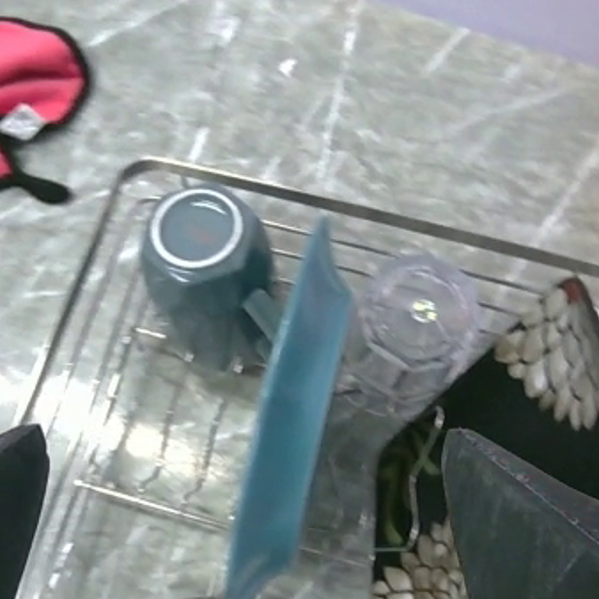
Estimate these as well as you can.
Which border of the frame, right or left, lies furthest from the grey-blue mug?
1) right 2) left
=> 1) right
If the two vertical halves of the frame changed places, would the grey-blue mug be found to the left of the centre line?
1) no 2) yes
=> 1) no
